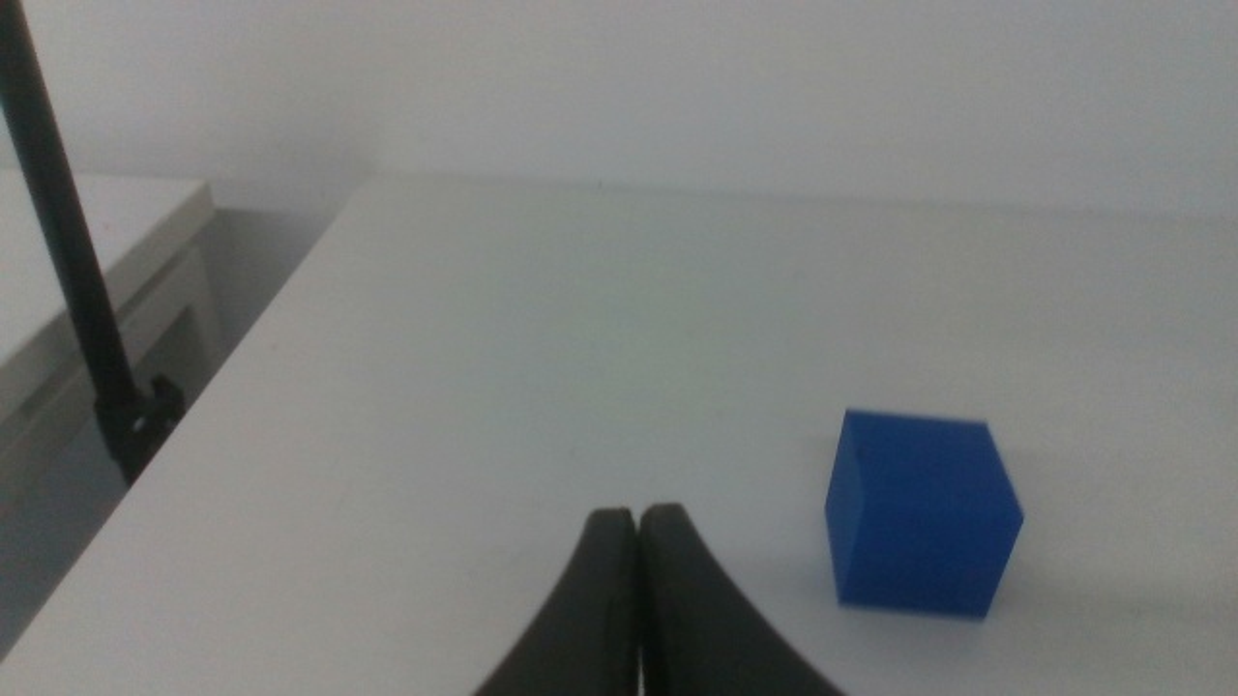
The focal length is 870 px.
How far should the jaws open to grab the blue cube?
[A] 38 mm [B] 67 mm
[B] 67 mm
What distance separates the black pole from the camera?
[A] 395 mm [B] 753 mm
[A] 395 mm
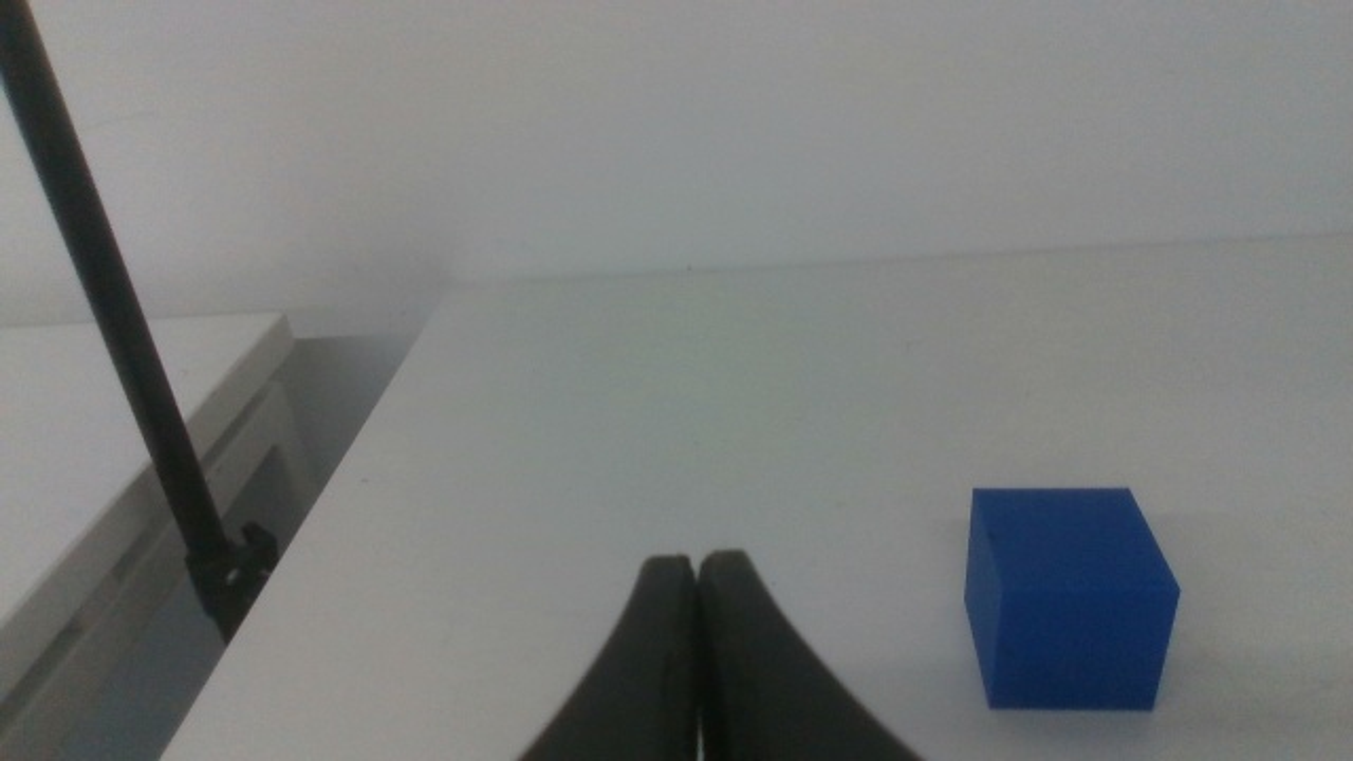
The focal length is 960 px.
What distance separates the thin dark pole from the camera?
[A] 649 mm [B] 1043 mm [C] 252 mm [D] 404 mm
[D] 404 mm
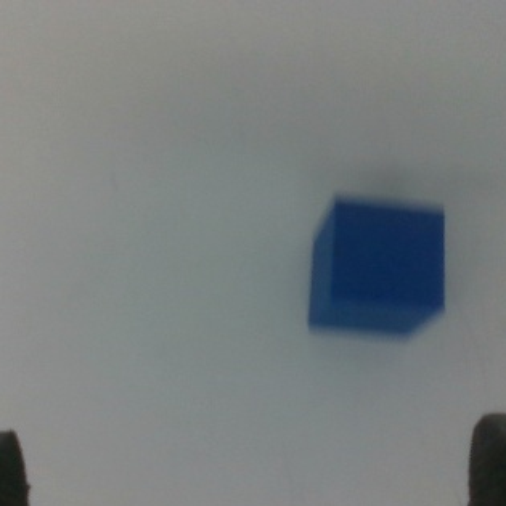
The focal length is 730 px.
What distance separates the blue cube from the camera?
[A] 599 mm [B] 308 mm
[B] 308 mm
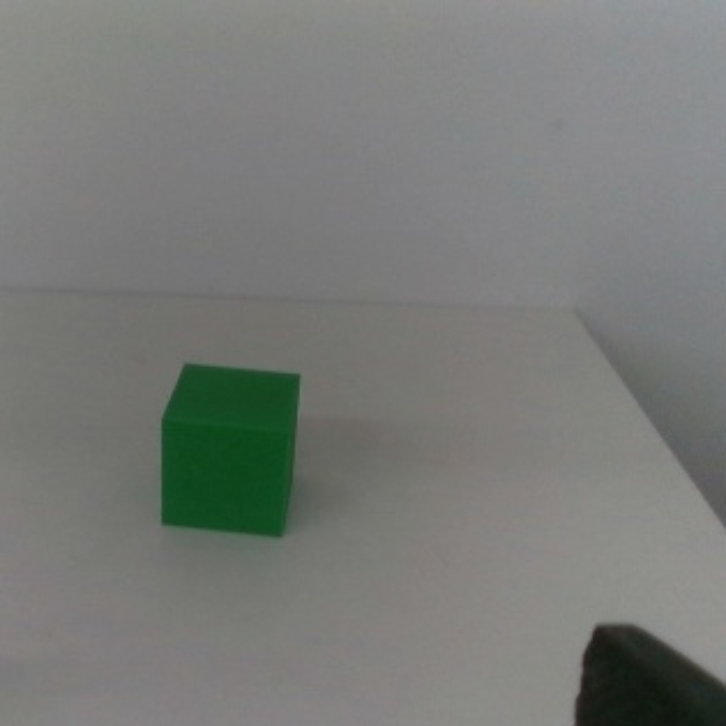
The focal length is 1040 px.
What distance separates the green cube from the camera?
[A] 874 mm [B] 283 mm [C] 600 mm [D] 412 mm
[D] 412 mm
